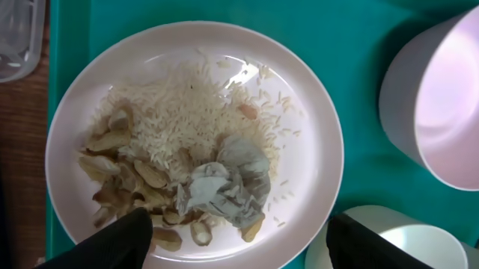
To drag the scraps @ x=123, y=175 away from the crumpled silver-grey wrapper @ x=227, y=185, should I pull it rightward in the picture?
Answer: No
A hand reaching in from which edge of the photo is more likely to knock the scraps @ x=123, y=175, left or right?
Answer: Left
